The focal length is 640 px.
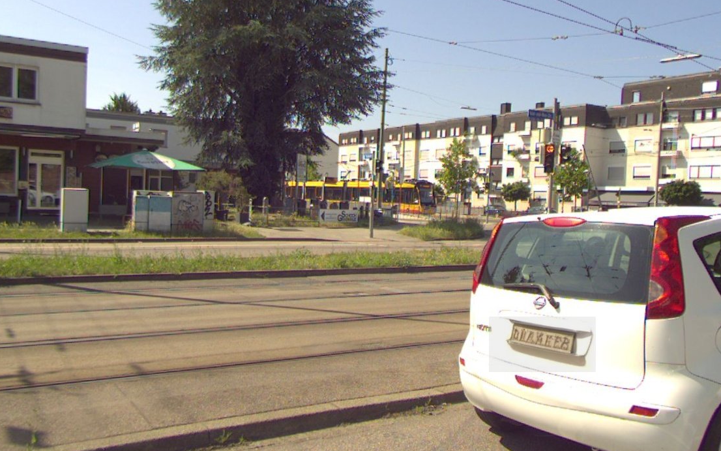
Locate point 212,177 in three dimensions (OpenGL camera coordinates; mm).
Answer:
(-7096, 2189, -29972)

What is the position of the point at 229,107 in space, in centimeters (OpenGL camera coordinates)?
(-766, 657, -3655)

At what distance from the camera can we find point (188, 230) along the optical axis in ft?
72.5

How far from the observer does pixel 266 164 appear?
38339 millimetres

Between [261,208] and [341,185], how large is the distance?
3911 centimetres

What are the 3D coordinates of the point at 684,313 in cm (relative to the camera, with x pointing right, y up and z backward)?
(161, -42, -335)

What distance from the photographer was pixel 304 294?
9475mm

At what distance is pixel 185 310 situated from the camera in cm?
776

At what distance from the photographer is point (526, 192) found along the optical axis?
3122 inches

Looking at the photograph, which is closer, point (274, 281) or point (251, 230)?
point (274, 281)

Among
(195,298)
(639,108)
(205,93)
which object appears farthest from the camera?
(639,108)

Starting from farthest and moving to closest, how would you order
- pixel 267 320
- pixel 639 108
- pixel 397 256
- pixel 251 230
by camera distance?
1. pixel 639 108
2. pixel 251 230
3. pixel 397 256
4. pixel 267 320

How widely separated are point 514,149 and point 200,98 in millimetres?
52669

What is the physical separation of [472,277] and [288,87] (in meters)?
34.1

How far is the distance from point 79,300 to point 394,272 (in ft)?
21.1

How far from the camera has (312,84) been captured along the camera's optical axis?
118 feet

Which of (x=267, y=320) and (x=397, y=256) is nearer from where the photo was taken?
(x=267, y=320)

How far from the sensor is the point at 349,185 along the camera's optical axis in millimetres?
71310

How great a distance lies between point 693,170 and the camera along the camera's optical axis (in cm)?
6731

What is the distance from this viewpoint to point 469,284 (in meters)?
4.23

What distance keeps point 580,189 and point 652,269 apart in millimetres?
64186

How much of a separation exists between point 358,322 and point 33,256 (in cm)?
575

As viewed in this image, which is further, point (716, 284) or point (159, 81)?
point (159, 81)
